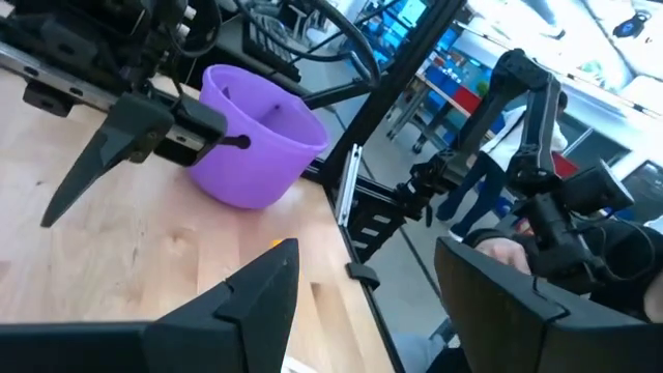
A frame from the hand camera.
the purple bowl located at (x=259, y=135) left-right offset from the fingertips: 9.3 cm left
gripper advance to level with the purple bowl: 26.9 cm
